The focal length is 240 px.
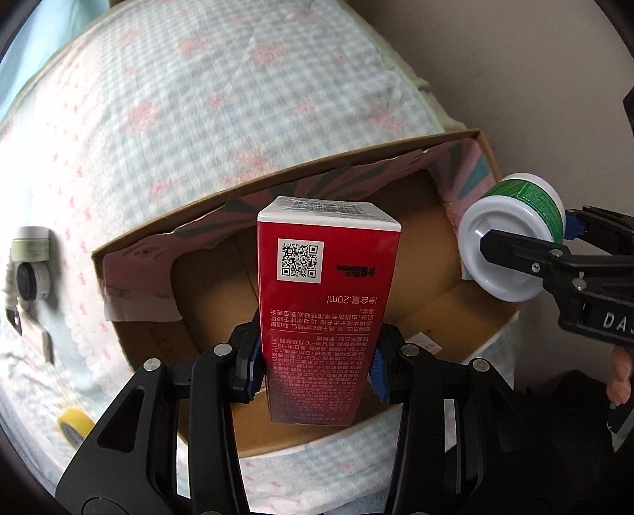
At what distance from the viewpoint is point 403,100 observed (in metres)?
0.237

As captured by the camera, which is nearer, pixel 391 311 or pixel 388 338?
pixel 388 338

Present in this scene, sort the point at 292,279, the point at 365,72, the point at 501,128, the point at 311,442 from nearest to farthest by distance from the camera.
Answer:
the point at 292,279, the point at 311,442, the point at 365,72, the point at 501,128

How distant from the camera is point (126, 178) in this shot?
198 millimetres

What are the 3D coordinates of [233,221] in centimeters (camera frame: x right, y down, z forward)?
(-5.9, -1.7, 16.5)

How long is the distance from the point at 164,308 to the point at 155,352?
1.63 inches

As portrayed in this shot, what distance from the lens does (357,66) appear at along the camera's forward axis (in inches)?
9.12

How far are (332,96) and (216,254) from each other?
20.1 cm

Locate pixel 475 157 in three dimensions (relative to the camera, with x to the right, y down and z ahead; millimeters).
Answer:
(132, -73, 161)

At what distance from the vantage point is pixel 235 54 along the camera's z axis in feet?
0.686

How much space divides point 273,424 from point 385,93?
33.9 centimetres

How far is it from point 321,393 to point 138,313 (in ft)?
0.436

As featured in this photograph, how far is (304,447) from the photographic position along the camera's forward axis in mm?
121

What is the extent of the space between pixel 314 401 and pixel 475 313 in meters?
0.162

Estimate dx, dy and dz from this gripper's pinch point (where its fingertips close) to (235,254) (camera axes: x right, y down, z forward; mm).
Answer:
(-72, -27, 78)

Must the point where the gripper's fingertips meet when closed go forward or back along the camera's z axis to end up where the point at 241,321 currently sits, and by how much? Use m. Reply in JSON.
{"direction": "forward", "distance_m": 0.074}

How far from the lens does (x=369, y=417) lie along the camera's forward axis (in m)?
0.122

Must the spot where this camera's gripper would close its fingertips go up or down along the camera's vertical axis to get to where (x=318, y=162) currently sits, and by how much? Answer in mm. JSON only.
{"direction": "up", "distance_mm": 80}

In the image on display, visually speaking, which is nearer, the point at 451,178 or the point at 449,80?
the point at 451,178

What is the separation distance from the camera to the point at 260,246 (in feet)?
0.241

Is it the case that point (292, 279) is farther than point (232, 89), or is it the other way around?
point (232, 89)

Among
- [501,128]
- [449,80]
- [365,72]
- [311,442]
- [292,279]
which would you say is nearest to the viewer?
[292,279]

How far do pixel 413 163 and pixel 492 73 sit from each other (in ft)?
1.003

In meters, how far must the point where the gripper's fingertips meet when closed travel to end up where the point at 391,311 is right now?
0.123

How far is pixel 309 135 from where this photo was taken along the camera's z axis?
0.736 feet

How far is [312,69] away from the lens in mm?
224

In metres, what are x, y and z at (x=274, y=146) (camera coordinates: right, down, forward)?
(-0.040, -0.095, 0.219)
